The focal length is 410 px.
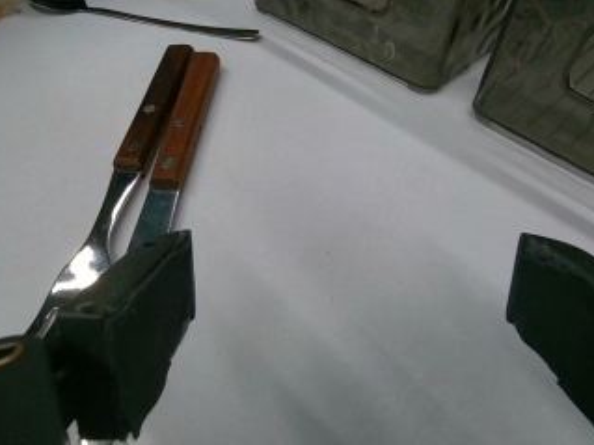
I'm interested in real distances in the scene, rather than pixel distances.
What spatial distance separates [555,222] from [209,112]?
16.9 cm

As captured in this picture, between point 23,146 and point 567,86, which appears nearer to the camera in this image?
point 567,86

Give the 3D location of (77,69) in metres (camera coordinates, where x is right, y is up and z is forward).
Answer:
(-0.129, 0.090, 0.240)

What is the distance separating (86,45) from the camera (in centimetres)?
25.8

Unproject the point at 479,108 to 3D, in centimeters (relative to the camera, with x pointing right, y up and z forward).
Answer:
(9.1, 5.6, 19.7)

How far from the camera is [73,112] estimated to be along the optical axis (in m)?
0.215

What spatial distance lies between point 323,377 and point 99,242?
0.099m

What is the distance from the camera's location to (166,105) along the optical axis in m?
0.202

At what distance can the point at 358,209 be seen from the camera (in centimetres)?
16.9

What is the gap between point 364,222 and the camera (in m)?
0.164

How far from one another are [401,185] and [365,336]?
0.072m

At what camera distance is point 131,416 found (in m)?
0.066

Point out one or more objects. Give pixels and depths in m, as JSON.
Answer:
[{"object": "knife", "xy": [170, 151], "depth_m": 0.179}, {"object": "fork", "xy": [127, 175], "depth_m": 0.177}]

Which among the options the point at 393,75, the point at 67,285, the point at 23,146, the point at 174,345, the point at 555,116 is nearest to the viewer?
the point at 174,345

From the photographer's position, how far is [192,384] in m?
0.128

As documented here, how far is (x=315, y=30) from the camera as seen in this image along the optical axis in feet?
0.810

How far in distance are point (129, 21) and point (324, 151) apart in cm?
18.4

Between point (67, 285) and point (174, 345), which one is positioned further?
point (67, 285)
